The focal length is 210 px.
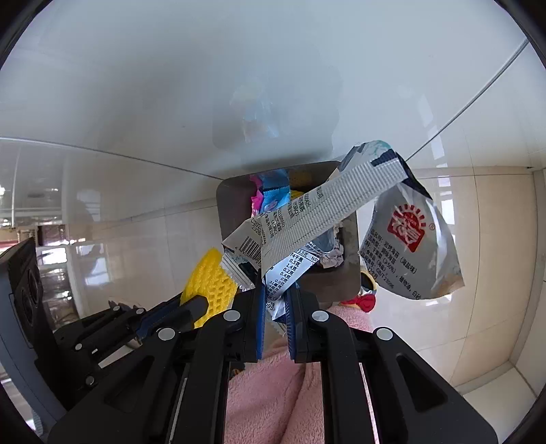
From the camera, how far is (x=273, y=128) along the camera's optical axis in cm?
19.8

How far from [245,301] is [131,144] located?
0.188 m

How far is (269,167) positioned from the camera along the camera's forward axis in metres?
0.360

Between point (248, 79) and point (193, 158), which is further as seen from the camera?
point (193, 158)

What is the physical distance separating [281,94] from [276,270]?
0.407 feet

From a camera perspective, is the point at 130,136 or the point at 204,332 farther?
the point at 130,136

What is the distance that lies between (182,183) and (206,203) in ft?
1.141

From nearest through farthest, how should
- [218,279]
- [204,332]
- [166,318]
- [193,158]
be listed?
1. [204,332]
2. [166,318]
3. [218,279]
4. [193,158]

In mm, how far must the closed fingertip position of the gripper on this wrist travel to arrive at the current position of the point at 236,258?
29

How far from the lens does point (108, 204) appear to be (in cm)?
43.6

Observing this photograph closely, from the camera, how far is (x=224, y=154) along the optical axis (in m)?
0.260

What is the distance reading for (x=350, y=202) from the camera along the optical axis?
0.088m

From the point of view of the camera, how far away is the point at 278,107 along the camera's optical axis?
0.507ft

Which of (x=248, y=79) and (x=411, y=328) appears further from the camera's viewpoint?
(x=411, y=328)

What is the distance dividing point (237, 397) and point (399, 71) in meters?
0.505

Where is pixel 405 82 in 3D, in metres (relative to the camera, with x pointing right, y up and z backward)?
(0.101, 0.108, -0.108)

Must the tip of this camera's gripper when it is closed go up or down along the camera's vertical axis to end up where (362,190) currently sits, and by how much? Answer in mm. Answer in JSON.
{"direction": "up", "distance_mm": 51}

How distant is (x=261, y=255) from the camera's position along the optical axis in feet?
0.379

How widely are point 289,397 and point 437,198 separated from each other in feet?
2.180

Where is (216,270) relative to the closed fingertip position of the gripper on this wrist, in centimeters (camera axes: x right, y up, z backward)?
(-4.9, -0.3, -4.2)

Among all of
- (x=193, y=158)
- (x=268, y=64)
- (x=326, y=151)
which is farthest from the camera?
(x=326, y=151)

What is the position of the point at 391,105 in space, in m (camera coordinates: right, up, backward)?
(0.110, 0.109, -0.148)

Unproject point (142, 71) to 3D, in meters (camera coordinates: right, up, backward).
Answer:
(-0.073, 0.086, -0.077)

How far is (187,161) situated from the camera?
0.845 feet

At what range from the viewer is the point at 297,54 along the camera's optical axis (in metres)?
0.091

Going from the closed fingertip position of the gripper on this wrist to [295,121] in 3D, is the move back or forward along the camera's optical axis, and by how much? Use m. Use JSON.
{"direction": "forward", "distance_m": 0.057}

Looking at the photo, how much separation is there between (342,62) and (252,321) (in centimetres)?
15.0
